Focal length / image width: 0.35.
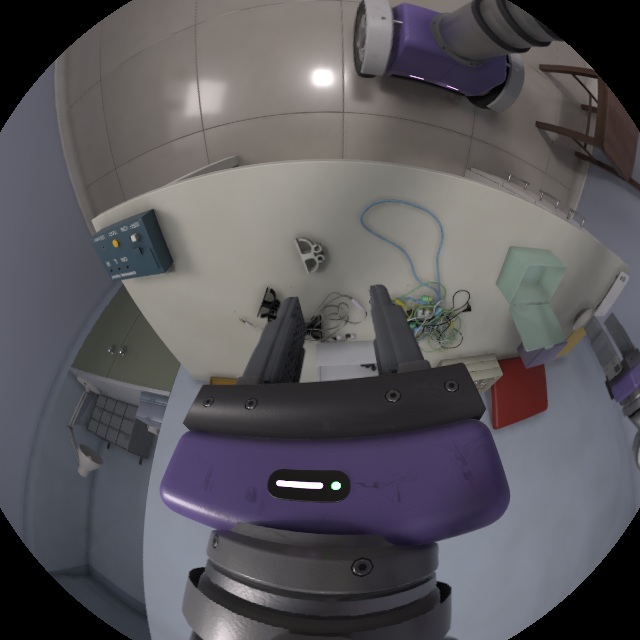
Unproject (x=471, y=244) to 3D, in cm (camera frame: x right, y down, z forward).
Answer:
(24.1, -12.0, 28.6)

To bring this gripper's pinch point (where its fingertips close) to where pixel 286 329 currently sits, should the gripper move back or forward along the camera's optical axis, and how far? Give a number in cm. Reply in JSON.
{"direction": "back", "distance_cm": 3.6}

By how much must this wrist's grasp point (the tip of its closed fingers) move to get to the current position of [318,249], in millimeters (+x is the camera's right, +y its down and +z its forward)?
(-14, -91, 149)

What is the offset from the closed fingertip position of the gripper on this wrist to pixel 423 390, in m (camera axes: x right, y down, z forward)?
(0.018, 0.028, -0.096)

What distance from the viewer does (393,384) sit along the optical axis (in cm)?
6.1

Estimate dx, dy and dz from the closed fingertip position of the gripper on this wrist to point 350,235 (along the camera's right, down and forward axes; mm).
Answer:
(31, -109, 139)

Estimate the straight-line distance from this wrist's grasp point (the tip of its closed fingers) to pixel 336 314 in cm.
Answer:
25.6

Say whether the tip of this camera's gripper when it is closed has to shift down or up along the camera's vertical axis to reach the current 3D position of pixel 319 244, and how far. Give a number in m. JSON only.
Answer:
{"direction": "up", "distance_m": 0.096}

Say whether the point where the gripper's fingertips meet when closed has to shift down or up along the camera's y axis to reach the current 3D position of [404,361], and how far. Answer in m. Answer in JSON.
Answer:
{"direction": "down", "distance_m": 0.024}

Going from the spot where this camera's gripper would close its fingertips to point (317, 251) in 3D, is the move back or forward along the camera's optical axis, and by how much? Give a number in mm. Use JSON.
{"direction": "forward", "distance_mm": 148}

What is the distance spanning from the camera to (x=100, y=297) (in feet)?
3.151

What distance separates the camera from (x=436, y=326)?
0.414 metres

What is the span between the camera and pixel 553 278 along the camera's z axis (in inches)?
10.50

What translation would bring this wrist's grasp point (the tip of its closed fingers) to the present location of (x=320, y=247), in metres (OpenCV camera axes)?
(-0.011, -0.091, 0.143)

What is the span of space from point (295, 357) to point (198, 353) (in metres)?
0.498

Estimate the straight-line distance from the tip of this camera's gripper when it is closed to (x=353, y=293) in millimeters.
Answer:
225

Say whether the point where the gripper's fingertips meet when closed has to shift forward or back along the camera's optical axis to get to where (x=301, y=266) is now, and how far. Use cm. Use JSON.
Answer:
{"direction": "forward", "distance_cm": 17.8}

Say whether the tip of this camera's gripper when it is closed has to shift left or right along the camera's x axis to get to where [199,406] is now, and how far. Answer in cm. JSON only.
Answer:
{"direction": "left", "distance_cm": 5.4}
